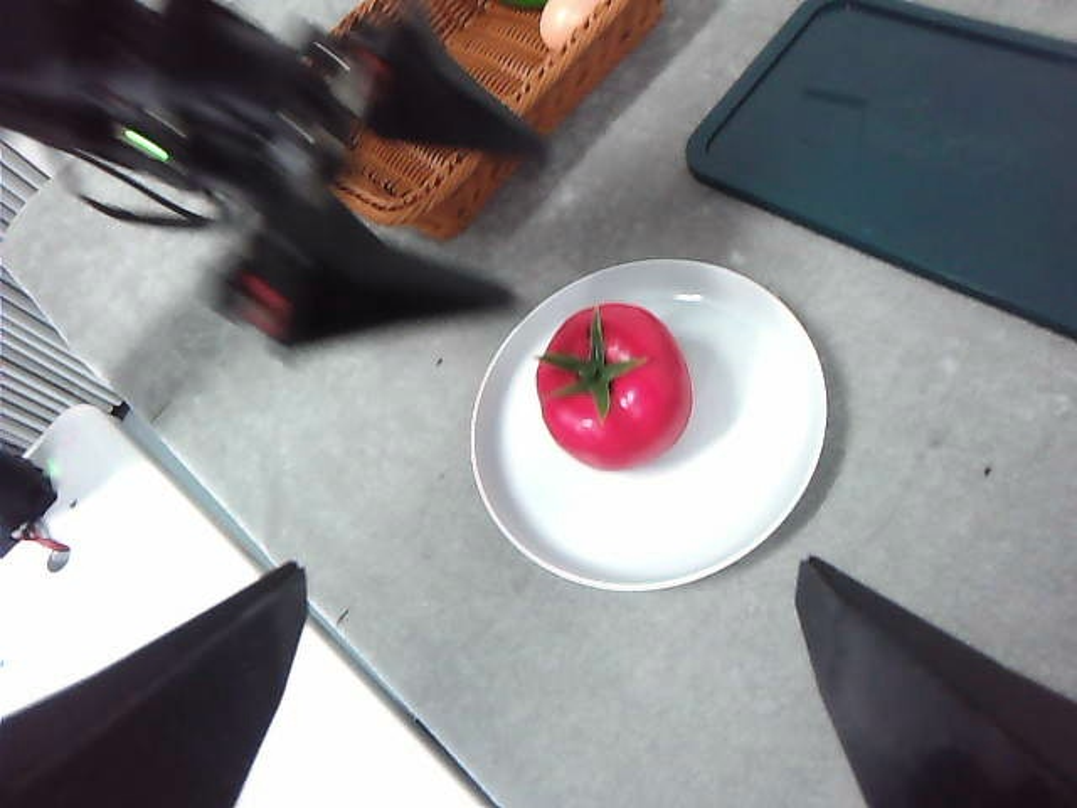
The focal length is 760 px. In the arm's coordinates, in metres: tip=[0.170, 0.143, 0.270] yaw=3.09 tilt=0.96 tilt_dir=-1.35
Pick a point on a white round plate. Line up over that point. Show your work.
White round plate: at (663, 522)
Going straight down, the gripper lands at: (753, 755)
Offset right in the image ≈ -0.029 m
Offset up in the image ≈ 0.105 m
Image right, in the arm's axes = (cos(yaw), sin(yaw)) = (cos(3.09), sin(3.09)) = (-0.999, 0.052)
Image up, in the arm's axes = (-sin(yaw), cos(yaw)) = (-0.052, -0.999)
Move = offset right · image right + offset up · image up = -0.029 · (-0.999, 0.052) + 0.105 · (-0.052, -0.999) = (0.024, -0.106) m
New position = tip + move = (0.170, 0.143) + (0.024, -0.106) = (0.194, 0.037) m
Length of the move = √(0.024² + (-0.106)²) = 0.109 m
Lined up before moving (within 0.02 m)? 0.109 ≥ 0.02, so no
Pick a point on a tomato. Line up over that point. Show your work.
Tomato: at (615, 386)
Going straight down, the gripper lands at: (753, 755)
Offset right in the image ≈ -0.036 m
Offset up in the image ≈ 0.148 m
Image right, in the arm's axes = (cos(yaw), sin(yaw)) = (cos(3.09), sin(3.09)) = (-0.999, 0.052)
Image up, in the arm's axes = (-sin(yaw), cos(yaw)) = (-0.052, -0.999)
Move = offset right · image right + offset up · image up = -0.036 · (-0.999, 0.052) + 0.148 · (-0.052, -0.999) = (0.028, -0.150) m
New position = tip + move = (0.170, 0.143) + (0.028, -0.150) = (0.198, -0.007) m
Length of the move = √(0.028² + (-0.150)²) = 0.153 m
Lined up before moving (within 0.02 m)? 0.153 ≥ 0.02, so no
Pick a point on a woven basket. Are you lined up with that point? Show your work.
Woven basket: at (431, 189)
Going straight down, the gripper lands at: (753, 755)
Offset right in the image ≈ -0.142 m
Offset up in the image ≈ 0.304 m
Image right, in the arm's axes = (cos(yaw), sin(yaw)) = (cos(3.09), sin(3.09)) = (-0.999, 0.052)
Image up, in the arm's axes = (-sin(yaw), cos(yaw)) = (-0.052, -0.999)
Move = offset right · image right + offset up · image up = -0.142 · (-0.999, 0.052) + 0.304 · (-0.052, -0.999) = (0.126, -0.311) m
New position = tip + move = (0.170, 0.143) + (0.126, -0.311) = (0.296, -0.168) m
Length of the move = √(0.126² + (-0.311)²) = 0.336 m
Lined up (within 0.02 m)? 0.336 ≥ 0.02, so no
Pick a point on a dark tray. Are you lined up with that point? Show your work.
Dark tray: at (906, 130)
Going straight down, the gripper lands at: (753, 755)
Offset right in the image ≈ 0.125 m
Offset up in the image ≈ 0.314 m
Image right, in the arm's axes = (cos(yaw), sin(yaw)) = (cos(3.09), sin(3.09)) = (-0.999, 0.052)
Image up, in the arm's axes = (-sin(yaw), cos(yaw)) = (-0.052, -0.999)
Move = offset right · image right + offset up · image up = 0.125 · (-0.999, 0.052) + 0.314 · (-0.052, -0.999) = (-0.141, -0.307) m
New position = tip + move = (0.170, 0.143) + (-0.141, -0.307) = (0.029, -0.164) m
Length of the move = √((-0.141)² + (-0.307)²) = 0.338 m
Lined up (within 0.02 m)? 0.338 ≥ 0.02, so no
